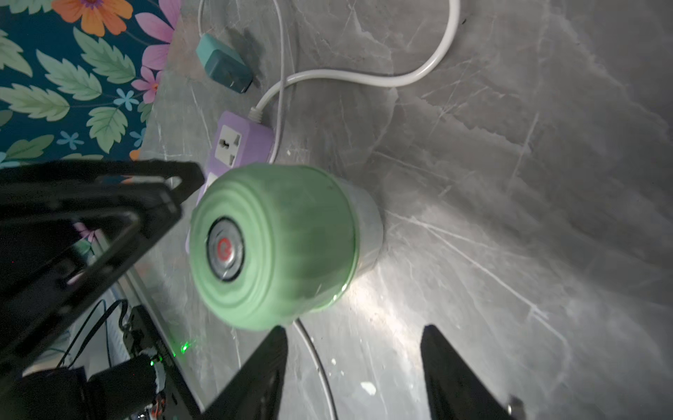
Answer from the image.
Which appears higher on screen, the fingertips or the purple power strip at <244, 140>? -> the purple power strip at <244, 140>
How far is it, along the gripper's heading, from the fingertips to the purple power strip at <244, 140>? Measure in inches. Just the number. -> 6.7
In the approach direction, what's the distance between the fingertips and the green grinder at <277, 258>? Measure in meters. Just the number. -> 0.019
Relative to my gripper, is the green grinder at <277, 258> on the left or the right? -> left
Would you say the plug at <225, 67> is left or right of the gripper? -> left
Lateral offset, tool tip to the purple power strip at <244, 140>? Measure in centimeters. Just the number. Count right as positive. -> -10.3
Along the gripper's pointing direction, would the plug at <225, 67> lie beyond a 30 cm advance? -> nope
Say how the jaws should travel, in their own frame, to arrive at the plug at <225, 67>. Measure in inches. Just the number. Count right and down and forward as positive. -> (-5.1, -3.8, 8.5)
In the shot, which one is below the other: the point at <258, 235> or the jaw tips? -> the jaw tips
